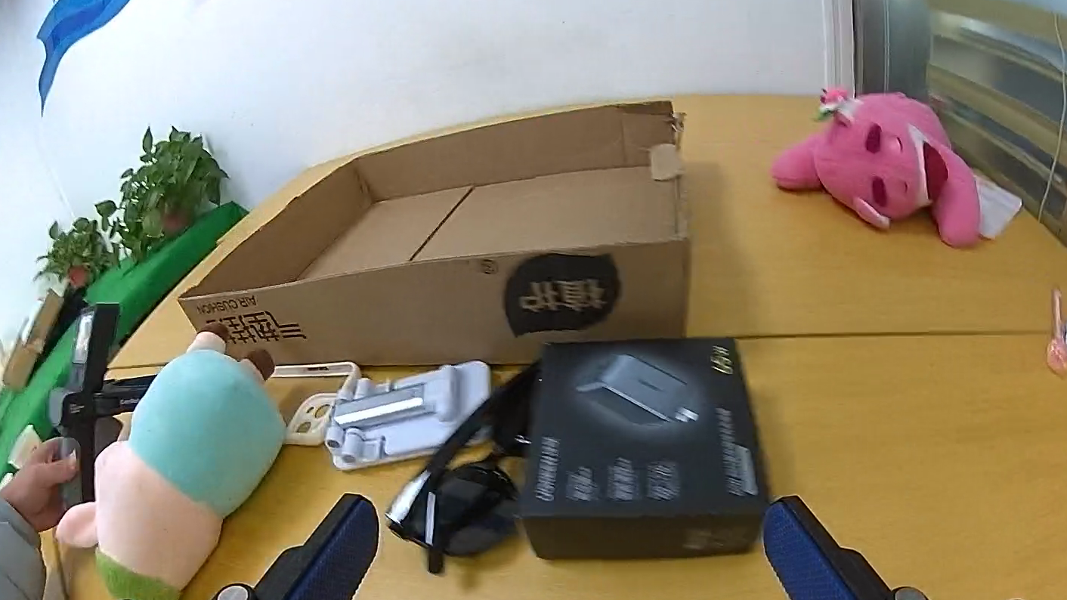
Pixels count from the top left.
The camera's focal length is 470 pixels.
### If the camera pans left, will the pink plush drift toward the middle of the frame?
No

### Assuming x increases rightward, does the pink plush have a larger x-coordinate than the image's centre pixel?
Yes

